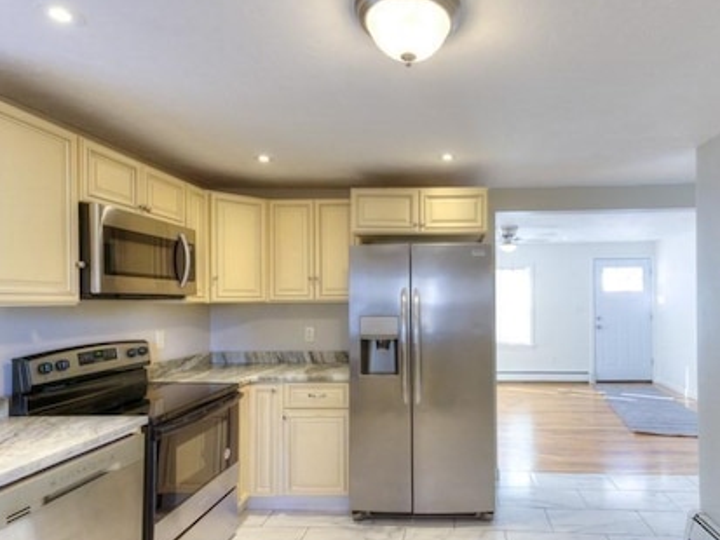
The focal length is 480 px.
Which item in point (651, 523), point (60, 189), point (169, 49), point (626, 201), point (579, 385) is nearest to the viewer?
point (169, 49)

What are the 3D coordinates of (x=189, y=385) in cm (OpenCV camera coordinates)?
(-97, 69, 296)

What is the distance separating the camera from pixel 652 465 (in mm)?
3600

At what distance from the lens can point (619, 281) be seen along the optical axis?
7.27m

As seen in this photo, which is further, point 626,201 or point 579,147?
point 626,201

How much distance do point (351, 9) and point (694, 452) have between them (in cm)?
454

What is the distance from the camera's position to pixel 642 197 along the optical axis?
135 inches

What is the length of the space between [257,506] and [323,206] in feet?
6.91

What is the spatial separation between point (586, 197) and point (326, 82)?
7.96 feet

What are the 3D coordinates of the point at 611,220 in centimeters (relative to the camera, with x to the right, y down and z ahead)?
(294, -58, 526)

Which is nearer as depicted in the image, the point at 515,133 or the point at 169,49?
the point at 169,49

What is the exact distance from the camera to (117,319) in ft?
9.84

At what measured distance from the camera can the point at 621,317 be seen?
7.19 m

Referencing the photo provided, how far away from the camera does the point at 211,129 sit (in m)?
2.67

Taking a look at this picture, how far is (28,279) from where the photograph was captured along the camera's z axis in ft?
6.87

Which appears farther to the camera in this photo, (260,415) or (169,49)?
(260,415)

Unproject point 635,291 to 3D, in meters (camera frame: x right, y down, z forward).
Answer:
(4.48, 0.35, 7.19)

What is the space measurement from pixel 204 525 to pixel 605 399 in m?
5.35

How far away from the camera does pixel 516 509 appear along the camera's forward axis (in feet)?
9.90

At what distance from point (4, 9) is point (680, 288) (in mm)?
7192

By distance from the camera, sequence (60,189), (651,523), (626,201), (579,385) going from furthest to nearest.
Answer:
(579,385) → (626,201) → (651,523) → (60,189)

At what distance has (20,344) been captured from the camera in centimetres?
239

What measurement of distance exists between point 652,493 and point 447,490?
5.12ft
